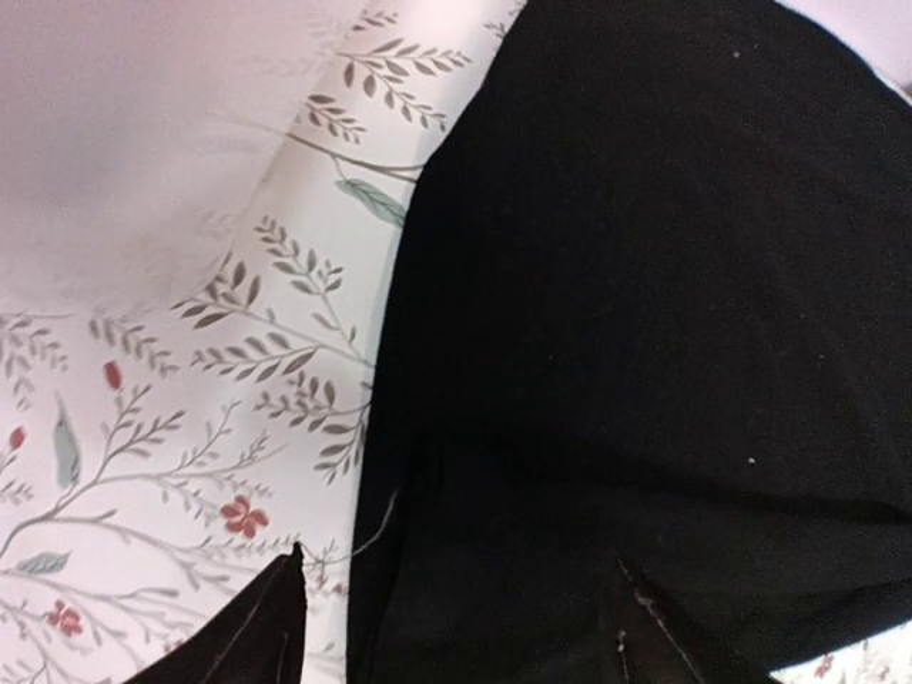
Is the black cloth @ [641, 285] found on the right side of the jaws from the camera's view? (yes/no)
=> yes
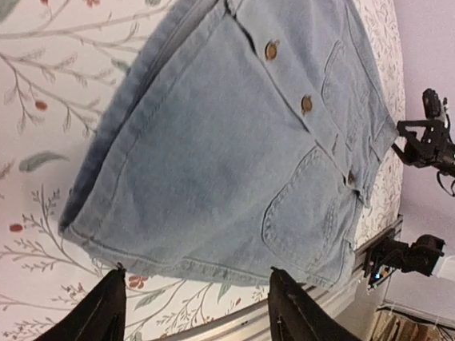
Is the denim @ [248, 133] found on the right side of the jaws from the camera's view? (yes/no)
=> yes
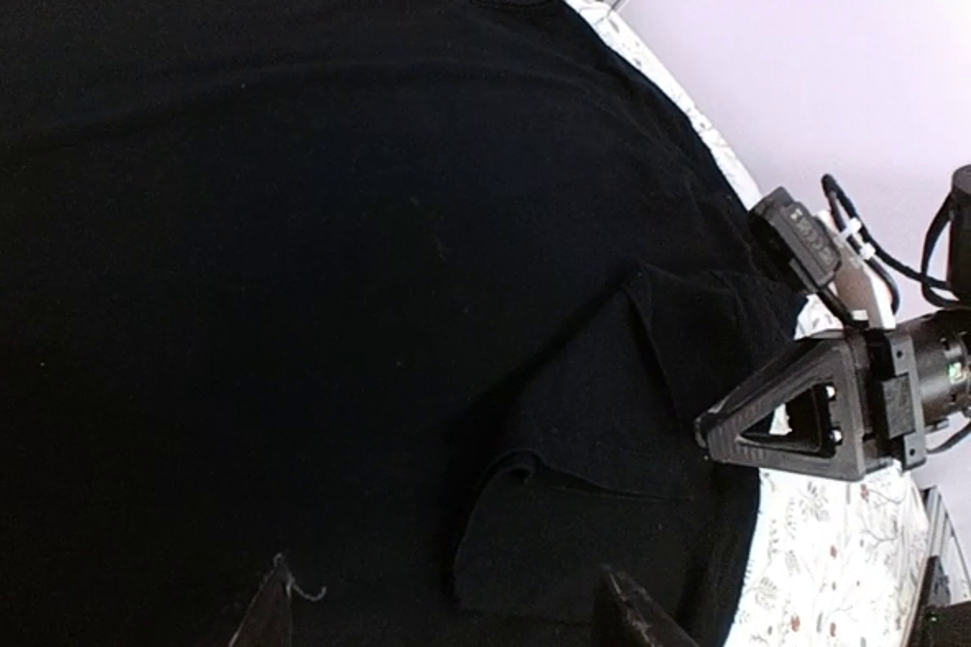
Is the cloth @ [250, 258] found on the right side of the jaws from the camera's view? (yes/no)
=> no
